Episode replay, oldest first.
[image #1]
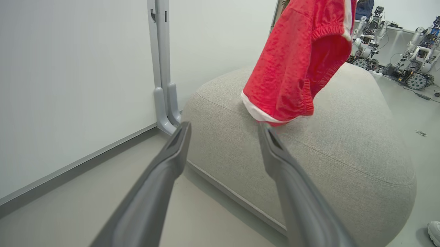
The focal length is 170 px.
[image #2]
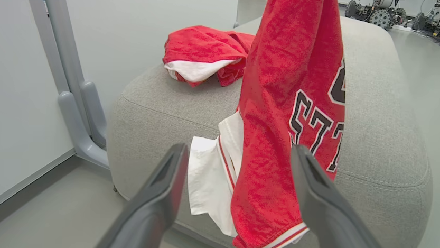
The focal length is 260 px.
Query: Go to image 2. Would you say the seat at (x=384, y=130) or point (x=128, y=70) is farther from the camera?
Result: point (x=128, y=70)
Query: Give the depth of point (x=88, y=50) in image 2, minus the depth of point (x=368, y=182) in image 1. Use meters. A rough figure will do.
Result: 0.40
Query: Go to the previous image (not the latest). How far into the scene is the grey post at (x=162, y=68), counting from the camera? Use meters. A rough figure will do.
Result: 0.66
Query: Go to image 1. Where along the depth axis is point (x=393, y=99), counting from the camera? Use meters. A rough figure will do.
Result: 1.90
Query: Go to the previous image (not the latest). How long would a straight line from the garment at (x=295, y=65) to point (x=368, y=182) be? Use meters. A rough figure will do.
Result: 0.25
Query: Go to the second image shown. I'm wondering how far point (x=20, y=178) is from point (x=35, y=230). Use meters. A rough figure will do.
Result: 0.13
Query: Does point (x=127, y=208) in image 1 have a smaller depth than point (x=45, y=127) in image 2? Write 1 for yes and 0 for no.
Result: 1
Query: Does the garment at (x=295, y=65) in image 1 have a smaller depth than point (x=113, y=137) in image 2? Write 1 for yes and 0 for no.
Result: 1
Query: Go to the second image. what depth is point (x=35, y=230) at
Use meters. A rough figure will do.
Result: 0.58
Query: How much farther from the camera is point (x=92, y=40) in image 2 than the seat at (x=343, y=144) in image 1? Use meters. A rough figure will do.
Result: 0.37
